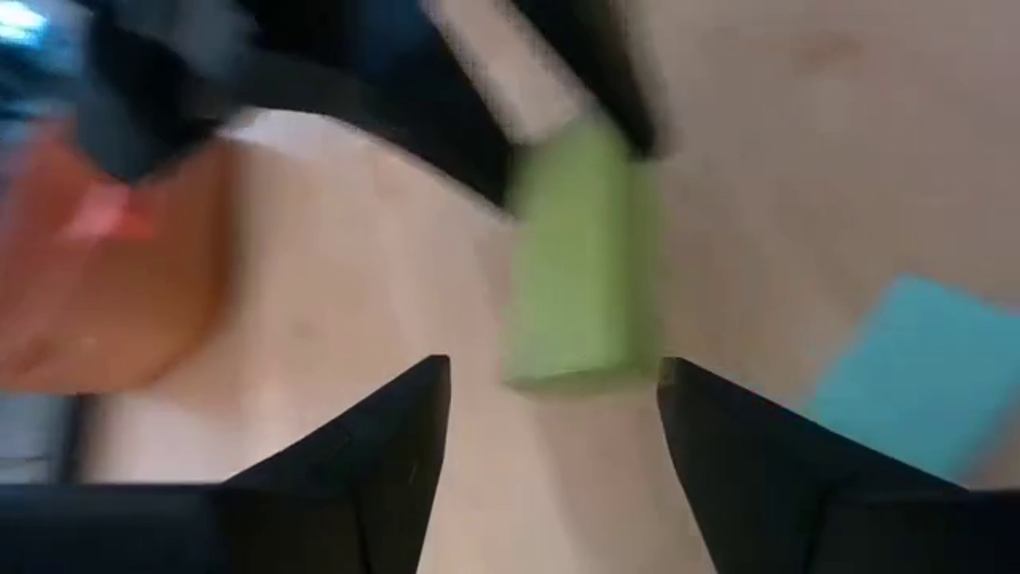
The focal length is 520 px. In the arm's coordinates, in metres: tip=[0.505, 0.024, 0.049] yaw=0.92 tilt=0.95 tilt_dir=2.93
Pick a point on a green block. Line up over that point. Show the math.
Green block: at (582, 349)
Going straight down, the gripper lands at: (561, 382)
Error right in the picture ≈ 0.011 m
Error up in the picture ≈ 0.001 m
Picture right, in the arm's axes = (cos(yaw), sin(yaw)) = (cos(0.92), sin(0.92)) = (0.606, 0.796)
Picture up, in the arm's axes = (-sin(yaw), cos(yaw)) = (-0.796, 0.606)
Move = error right · picture right + error up · picture up = 0.011 · (0.606, 0.796) + 0.001 · (-0.796, 0.606) = (0.006, 0.009) m
Target = tip + move = (0.505, 0.024) + (0.006, 0.009) = (0.511, 0.033) m
Length of the move = √(0.006² + 0.009²) = 0.011 m
Lined up to begin with (within 0.02 m)? 0.011 < 0.02, so yes
